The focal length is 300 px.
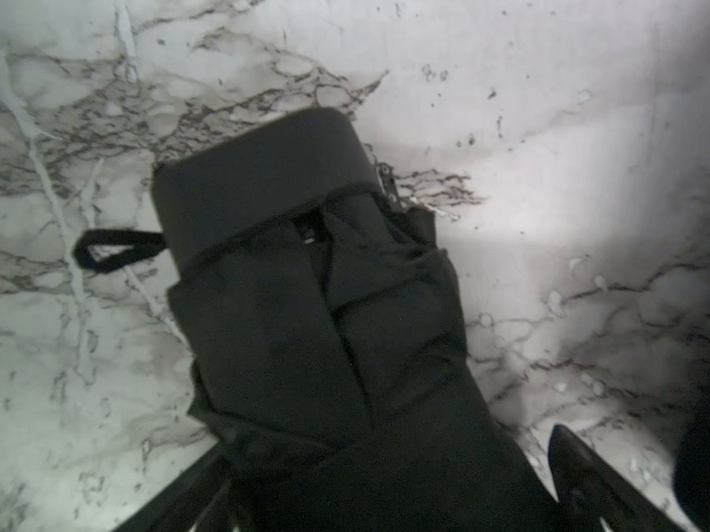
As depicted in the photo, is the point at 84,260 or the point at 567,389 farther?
the point at 84,260

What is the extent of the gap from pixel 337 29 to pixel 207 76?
0.051m

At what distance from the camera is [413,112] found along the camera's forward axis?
112 mm

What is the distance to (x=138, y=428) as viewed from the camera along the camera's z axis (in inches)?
4.51

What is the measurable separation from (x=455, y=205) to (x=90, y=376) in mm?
143

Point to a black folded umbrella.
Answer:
(308,299)

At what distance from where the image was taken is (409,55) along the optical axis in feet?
0.371

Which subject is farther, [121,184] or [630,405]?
[121,184]

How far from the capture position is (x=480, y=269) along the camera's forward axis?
0.105 m

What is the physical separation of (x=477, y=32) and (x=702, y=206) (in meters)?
0.106

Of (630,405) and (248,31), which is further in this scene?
(248,31)

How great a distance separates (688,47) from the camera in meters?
0.102

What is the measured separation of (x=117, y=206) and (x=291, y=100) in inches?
2.87

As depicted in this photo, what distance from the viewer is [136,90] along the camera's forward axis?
12.3 cm

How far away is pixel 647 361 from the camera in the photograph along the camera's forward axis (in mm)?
96

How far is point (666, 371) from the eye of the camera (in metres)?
0.095

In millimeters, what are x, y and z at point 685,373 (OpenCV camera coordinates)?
(122, 37, 94)

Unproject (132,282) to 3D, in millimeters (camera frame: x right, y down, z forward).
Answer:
(-79, 6, 119)
